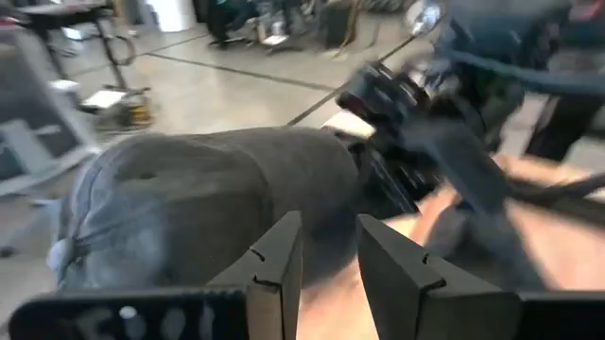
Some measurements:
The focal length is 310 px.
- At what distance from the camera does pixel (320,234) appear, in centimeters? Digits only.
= 24.1
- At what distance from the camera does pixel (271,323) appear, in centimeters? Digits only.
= 5.4
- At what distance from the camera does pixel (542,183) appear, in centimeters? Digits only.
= 64.7
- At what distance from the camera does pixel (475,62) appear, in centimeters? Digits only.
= 21.4
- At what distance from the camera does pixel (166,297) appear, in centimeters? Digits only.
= 3.6
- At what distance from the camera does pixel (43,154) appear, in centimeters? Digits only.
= 151.2
